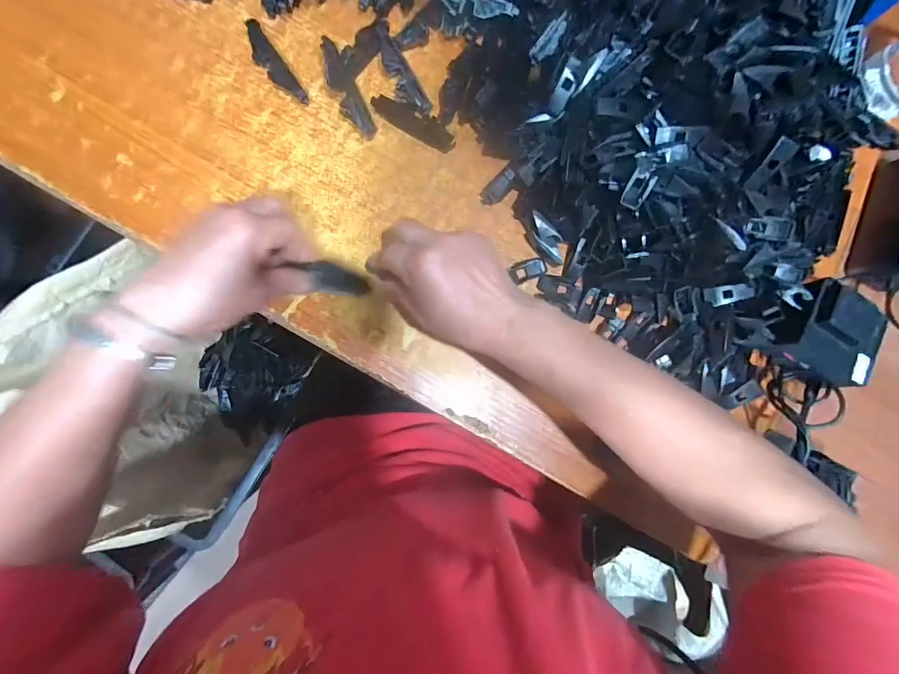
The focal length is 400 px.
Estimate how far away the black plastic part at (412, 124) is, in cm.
36.9
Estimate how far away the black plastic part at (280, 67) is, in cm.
35.7
